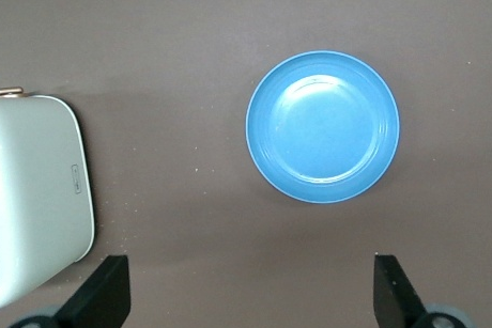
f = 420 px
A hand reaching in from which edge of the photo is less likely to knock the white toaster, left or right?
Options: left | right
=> right
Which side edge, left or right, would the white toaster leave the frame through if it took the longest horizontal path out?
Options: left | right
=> right
